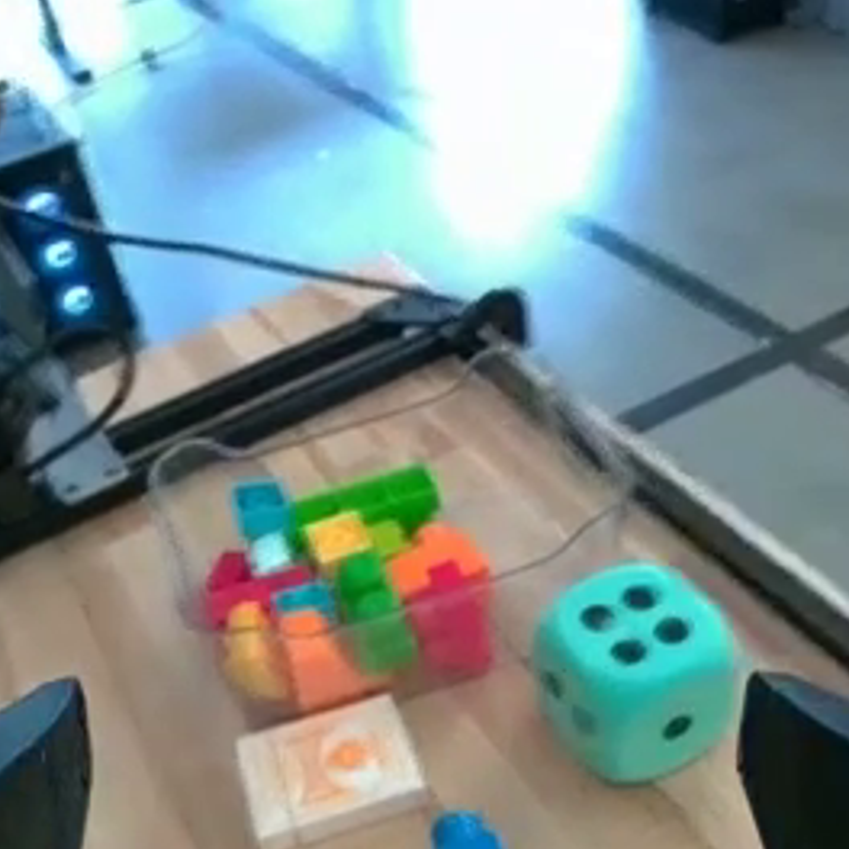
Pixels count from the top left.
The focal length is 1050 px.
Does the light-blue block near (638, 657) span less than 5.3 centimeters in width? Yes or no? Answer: no
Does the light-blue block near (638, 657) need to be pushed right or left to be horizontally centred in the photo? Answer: left
